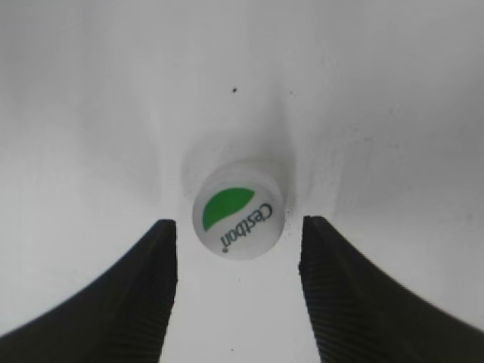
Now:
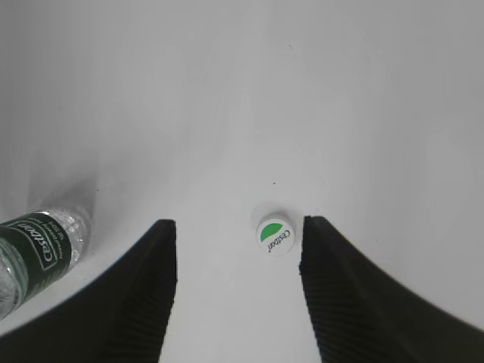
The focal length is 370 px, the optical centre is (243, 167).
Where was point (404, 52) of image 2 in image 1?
out of view
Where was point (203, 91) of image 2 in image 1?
out of view
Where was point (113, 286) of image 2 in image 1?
on the gripper
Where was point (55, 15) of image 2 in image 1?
out of view
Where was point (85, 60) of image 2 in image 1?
out of view
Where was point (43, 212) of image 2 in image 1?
out of view
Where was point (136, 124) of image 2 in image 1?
out of view
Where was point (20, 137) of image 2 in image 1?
out of view
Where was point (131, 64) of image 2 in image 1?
out of view
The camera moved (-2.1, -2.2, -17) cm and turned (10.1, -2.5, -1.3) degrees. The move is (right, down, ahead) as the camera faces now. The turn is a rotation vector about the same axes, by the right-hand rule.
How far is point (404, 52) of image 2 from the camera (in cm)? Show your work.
Match in image 1: out of view, so can't triangulate
Estimated depth ≈ 27.0 cm
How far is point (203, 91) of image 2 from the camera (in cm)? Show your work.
Match in image 1: out of view, so can't triangulate
Estimated depth ≈ 29.4 cm
